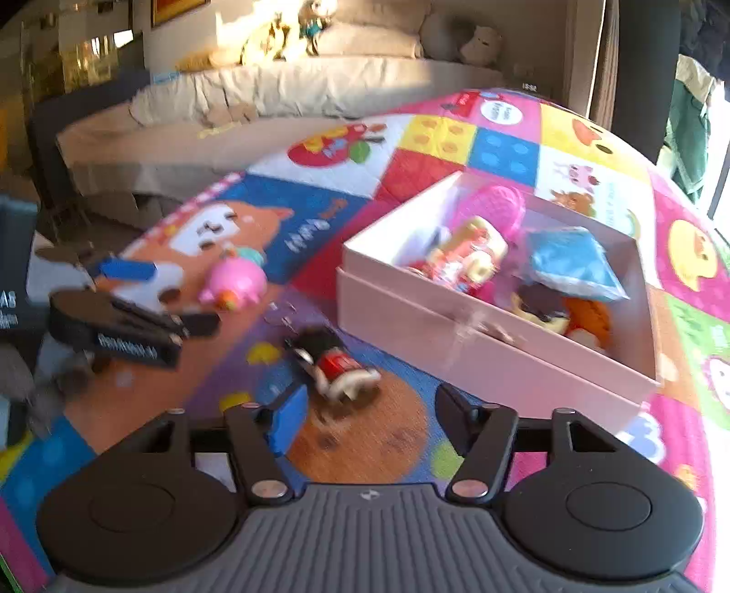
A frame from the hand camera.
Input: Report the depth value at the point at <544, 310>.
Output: The point at <544, 310> appears at a camera distance of 19.9 cm.
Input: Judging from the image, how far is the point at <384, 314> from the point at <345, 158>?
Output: Straight-line distance, the point at <384, 314> to the point at <345, 158>: 31.6 cm.
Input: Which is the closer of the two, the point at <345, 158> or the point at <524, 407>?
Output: Comparing the point at <345, 158> and the point at <524, 407>, the smaller distance from the camera belongs to the point at <524, 407>.
